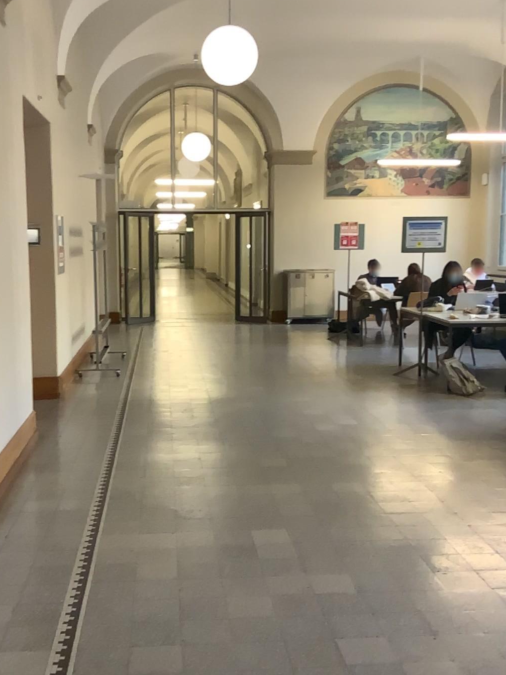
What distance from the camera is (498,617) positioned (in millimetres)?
3345

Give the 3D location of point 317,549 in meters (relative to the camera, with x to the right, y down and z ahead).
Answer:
(0.32, 1.06, 4.04)

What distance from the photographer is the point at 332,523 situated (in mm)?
4391

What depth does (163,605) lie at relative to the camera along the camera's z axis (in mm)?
3393

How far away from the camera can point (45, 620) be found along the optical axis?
3.24 meters

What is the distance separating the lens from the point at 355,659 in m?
2.99

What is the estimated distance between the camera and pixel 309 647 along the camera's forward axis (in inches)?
121

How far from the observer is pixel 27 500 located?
4695 mm

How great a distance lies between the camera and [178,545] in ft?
13.3

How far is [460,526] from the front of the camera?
14.2 ft
